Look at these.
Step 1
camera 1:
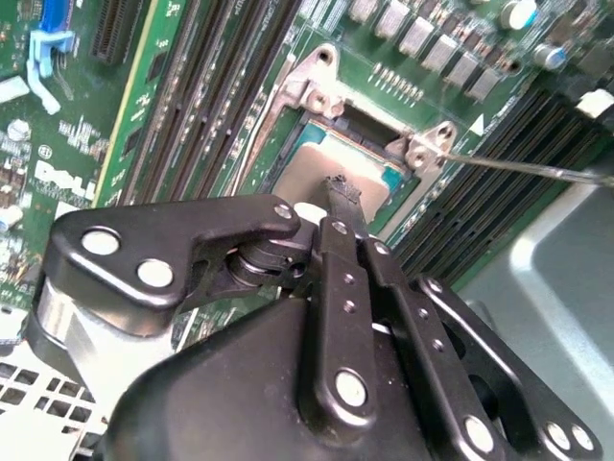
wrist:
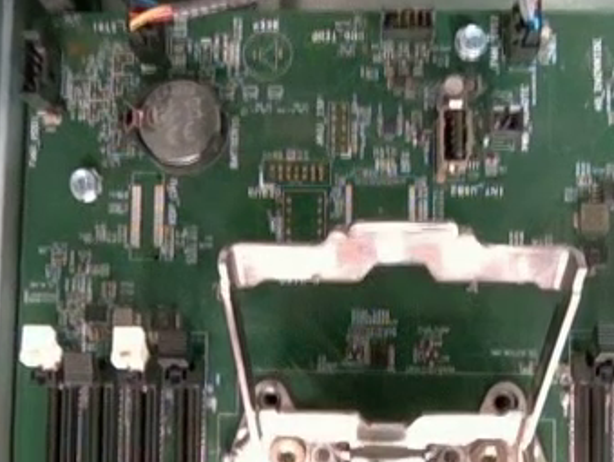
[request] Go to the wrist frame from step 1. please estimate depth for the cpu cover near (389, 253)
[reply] 11.4 centimeters.
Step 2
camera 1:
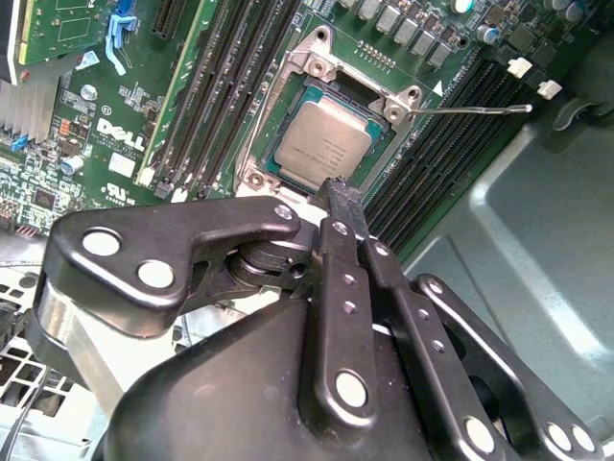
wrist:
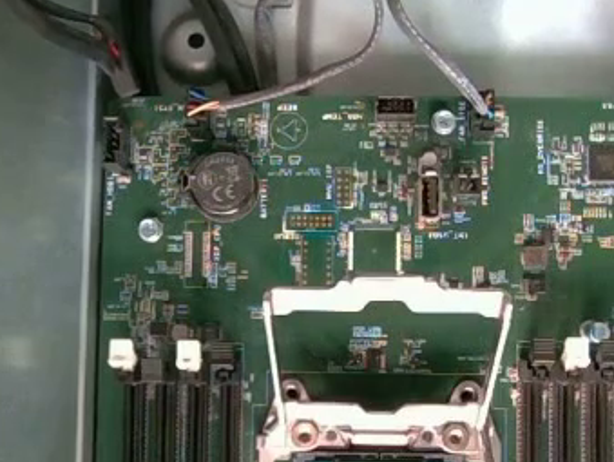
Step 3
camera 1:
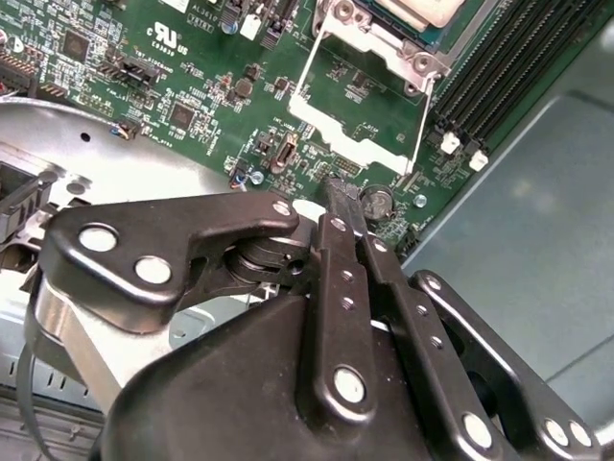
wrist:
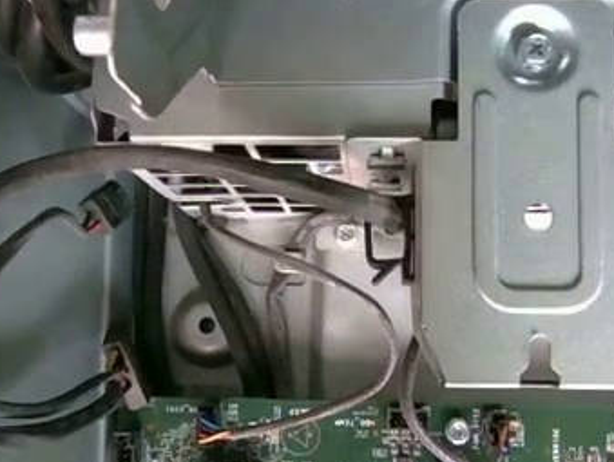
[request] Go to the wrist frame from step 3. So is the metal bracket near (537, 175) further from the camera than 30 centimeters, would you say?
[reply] No.
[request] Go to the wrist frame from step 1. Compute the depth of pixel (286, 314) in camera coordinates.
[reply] 17.3 centimeters.
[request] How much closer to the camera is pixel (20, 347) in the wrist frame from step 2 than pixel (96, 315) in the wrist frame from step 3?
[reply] 3.7 centimeters.
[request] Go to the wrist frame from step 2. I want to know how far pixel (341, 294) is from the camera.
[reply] 17.3 centimeters.
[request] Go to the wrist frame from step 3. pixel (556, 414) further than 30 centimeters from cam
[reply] No.
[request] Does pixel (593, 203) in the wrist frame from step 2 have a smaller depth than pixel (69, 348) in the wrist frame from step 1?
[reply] No.
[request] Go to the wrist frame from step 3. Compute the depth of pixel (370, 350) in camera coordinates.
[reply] 24.3 centimeters.
